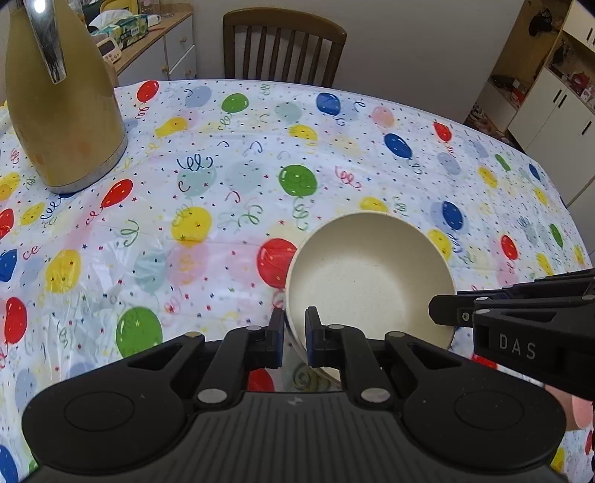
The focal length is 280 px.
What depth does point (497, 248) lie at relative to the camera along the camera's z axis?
300 mm

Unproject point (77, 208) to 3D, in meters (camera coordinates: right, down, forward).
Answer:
(-0.241, -0.043, 0.239)

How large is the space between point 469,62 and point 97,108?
4.320ft

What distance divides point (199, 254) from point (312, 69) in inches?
35.53

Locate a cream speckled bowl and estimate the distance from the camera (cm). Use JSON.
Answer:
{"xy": [367, 275], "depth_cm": 19.1}

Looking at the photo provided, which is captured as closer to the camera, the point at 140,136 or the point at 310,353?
the point at 310,353

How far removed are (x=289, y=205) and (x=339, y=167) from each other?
0.297 feet

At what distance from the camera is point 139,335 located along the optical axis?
0.650 feet

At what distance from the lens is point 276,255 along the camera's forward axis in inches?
9.97

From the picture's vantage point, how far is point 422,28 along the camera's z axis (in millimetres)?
736

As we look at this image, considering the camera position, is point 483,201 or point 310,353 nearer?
point 310,353

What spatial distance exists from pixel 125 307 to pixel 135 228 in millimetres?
76

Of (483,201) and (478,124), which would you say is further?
(478,124)

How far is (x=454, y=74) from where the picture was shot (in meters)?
0.891

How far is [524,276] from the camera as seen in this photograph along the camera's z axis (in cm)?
28.1

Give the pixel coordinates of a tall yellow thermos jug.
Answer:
[63,97]

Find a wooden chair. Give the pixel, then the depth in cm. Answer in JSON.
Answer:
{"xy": [284, 18], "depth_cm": 71.6}

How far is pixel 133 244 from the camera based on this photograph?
0.750 feet

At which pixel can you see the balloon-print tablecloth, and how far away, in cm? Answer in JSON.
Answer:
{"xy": [222, 185], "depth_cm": 28.7}

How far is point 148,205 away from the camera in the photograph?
252 millimetres

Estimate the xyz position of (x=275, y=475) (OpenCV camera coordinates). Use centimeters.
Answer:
(-0.3, 4.0, 3.7)

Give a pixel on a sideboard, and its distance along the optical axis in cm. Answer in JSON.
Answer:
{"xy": [156, 48], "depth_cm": 52.4}
